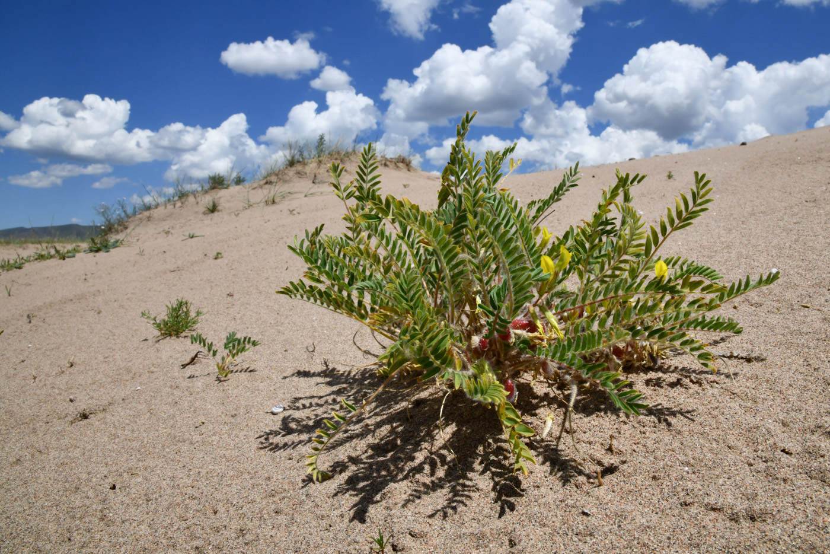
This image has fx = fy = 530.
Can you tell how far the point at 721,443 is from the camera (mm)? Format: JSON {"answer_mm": 361}
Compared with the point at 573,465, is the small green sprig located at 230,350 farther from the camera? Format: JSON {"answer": true}
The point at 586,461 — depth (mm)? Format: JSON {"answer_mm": 372}
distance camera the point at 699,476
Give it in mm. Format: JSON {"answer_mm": 342}
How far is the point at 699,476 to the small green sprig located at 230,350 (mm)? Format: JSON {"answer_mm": 483}
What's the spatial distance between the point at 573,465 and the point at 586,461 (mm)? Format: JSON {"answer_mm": 10}
